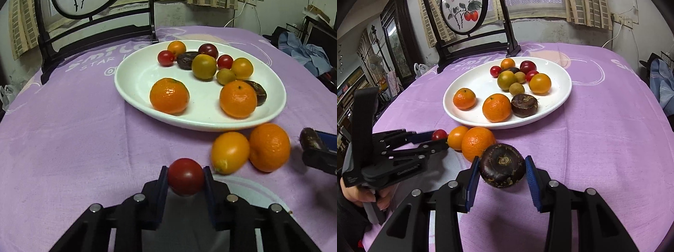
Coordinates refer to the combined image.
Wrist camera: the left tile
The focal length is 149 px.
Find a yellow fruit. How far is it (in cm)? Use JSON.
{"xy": [229, 151], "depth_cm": 11.5}
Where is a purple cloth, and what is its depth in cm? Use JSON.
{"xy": [64, 136], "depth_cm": 14.5}
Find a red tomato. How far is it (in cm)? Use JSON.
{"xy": [185, 177], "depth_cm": 10.6}
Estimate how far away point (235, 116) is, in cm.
15.9
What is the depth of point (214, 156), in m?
0.12
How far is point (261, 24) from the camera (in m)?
0.89
